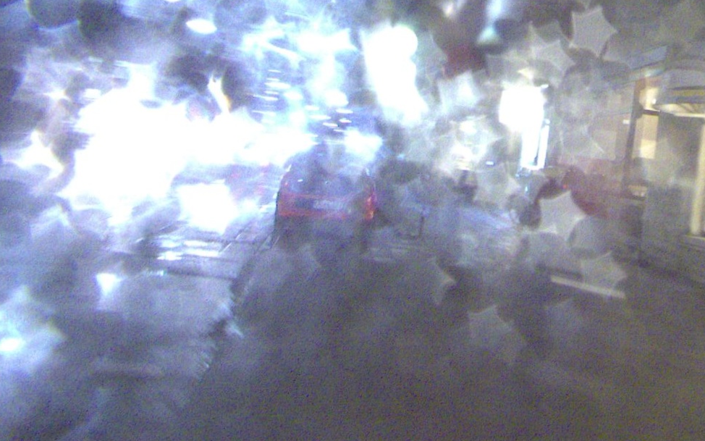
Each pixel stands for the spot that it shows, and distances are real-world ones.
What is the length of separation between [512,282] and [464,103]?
4362mm

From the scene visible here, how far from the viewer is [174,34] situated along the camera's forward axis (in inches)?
2312

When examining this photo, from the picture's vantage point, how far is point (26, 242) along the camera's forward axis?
8650mm

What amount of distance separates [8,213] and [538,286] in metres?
7.17

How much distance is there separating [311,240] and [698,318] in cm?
635

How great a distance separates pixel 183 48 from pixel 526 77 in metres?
47.6

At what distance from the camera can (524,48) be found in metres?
18.6

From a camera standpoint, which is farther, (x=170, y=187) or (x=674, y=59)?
(x=170, y=187)

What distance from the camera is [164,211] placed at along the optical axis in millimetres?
13023

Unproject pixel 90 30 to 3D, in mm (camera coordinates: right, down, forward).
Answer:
(-16152, -11553, 47757)

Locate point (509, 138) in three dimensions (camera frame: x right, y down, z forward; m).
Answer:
(5.43, -2.69, 24.01)

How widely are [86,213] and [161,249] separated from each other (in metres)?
2.49

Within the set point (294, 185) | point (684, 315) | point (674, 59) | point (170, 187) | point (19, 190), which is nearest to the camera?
point (674, 59)

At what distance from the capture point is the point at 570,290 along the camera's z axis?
800 centimetres

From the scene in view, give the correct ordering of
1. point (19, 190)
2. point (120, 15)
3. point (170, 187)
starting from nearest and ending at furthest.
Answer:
point (19, 190), point (170, 187), point (120, 15)

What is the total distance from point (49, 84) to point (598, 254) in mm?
63199

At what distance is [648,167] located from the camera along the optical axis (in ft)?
5.68

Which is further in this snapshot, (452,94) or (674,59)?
(452,94)

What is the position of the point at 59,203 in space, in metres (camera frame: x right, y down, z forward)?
(-4.45, -0.30, 12.11)

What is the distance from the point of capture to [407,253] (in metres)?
10.1

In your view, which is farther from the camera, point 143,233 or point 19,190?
point 19,190

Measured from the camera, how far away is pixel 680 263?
10022mm

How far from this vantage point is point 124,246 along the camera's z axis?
9.25 m
